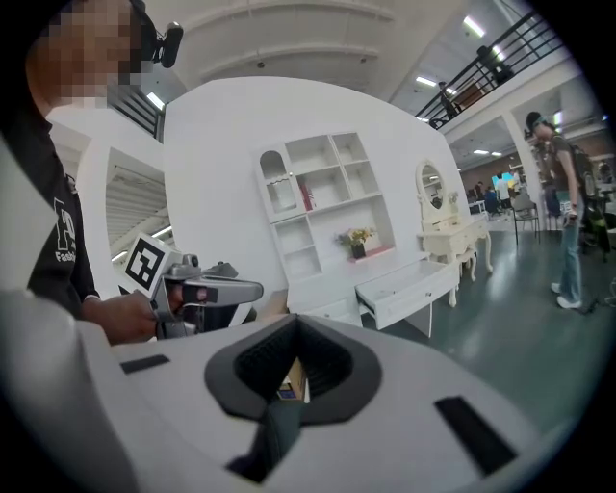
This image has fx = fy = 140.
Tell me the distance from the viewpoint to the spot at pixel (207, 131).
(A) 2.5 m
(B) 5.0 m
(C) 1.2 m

(C) 1.2 m

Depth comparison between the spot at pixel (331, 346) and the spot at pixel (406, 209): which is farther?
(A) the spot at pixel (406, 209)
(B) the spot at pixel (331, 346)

(A) the spot at pixel (406, 209)

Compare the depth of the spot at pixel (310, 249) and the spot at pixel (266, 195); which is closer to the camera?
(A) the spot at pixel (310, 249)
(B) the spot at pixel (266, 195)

(B) the spot at pixel (266, 195)

